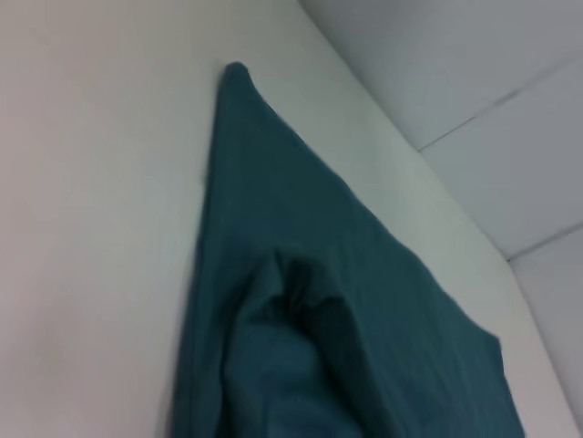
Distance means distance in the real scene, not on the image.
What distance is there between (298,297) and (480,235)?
830 mm

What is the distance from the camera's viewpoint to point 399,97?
923 millimetres

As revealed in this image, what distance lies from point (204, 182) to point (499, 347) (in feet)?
1.82

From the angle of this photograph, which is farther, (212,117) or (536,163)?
(536,163)

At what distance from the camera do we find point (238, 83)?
1.591 ft

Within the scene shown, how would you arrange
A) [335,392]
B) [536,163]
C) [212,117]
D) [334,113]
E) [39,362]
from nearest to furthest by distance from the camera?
[39,362], [335,392], [212,117], [334,113], [536,163]

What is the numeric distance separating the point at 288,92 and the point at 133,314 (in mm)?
387

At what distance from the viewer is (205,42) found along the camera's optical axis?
0.49 meters

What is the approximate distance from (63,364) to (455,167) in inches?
35.75

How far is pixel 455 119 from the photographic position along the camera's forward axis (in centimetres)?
95.0

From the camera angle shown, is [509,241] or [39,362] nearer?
[39,362]

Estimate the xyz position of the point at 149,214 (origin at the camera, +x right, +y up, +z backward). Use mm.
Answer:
(-75, 4, -307)

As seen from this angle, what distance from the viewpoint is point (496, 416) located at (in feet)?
1.97

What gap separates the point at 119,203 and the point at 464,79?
0.75 meters

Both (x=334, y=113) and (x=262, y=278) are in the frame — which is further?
(x=334, y=113)

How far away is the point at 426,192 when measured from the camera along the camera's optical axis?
901 millimetres

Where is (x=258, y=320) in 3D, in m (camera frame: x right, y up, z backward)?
(-0.016, -0.058, -0.326)

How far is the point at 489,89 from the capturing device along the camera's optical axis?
0.91m

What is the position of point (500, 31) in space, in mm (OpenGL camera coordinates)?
(323, 288, -843)

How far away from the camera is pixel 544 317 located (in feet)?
3.51

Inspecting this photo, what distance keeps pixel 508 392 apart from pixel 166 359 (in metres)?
0.53

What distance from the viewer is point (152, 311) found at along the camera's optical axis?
10.67 inches

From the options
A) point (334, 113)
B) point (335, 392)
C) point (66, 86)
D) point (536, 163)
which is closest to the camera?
point (66, 86)
